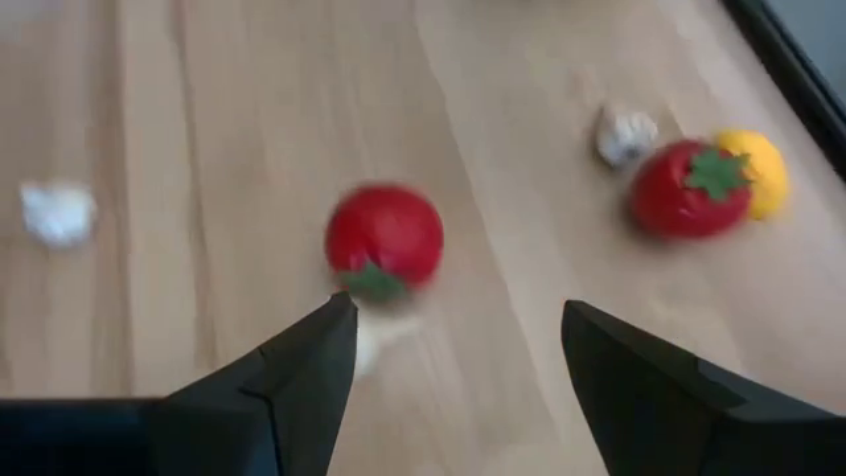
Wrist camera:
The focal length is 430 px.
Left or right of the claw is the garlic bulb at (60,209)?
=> left
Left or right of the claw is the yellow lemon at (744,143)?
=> right
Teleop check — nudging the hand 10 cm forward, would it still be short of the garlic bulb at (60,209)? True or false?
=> True
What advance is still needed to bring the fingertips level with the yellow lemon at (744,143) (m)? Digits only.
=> 0.21
